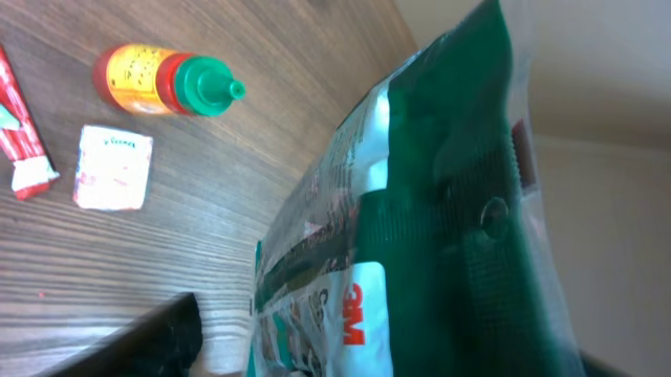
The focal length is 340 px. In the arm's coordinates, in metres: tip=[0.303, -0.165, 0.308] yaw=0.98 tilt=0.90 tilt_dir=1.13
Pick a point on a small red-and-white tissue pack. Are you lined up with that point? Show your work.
Small red-and-white tissue pack: at (115, 150)
Going straight down, the gripper lands at: (40, 149)
Offset right in the picture ~ 0.050 m
Offset up in the picture ~ -0.008 m
Picture right, in the arm's axes = (cos(yaw), sin(yaw)) = (cos(0.98), sin(0.98)) = (0.557, 0.830)
Picture up, in the arm's axes = (-sin(yaw), cos(yaw)) = (-0.830, 0.557)
Move = offset right * picture right + offset up * picture up = 0.050 * (0.557, 0.830) + (-0.008) * (-0.830, 0.557) = (0.034, 0.037) m
Target = tip + move = (0.303, -0.165) + (0.034, 0.037) = (0.337, -0.128) m
Distance to move = sqrt(0.034**2 + 0.037**2) = 0.050 m
Lined up (within 0.02 m)? 0.050 >= 0.02, so no
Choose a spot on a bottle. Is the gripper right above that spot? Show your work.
Bottle: at (154, 80)
Going straight down, the gripper lands at: (40, 149)
Offset right in the picture ~ 0.054 m
Offset up in the picture ~ 0.056 m
Picture right, in the arm's axes = (cos(yaw), sin(yaw)) = (cos(0.98), sin(0.98)) = (0.557, 0.830)
Picture up, in the arm's axes = (-sin(yaw), cos(yaw)) = (-0.830, 0.557)
Move = offset right * picture right + offset up * picture up = 0.054 * (0.557, 0.830) + 0.056 * (-0.830, 0.557) = (-0.016, 0.076) m
Target = tip + move = (0.303, -0.165) + (-0.016, 0.076) = (0.287, -0.089) m
Distance to move = sqrt((-0.016)**2 + 0.076**2) = 0.078 m
Lined up (within 0.02 m)? 0.078 >= 0.02, so no
